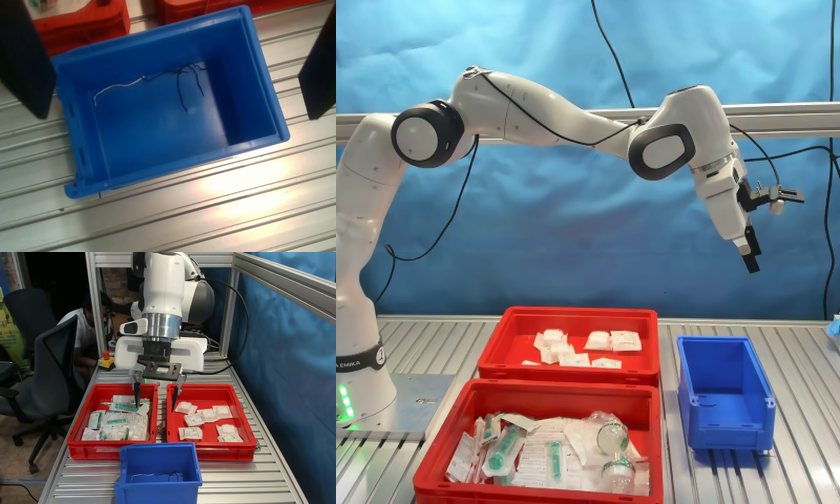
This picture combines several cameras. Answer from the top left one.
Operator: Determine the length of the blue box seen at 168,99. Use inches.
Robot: My estimate is 9.2 inches.
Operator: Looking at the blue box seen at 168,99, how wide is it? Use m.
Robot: It measures about 0.149 meters.
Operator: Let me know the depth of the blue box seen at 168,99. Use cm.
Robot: It's 44.9 centimeters away.
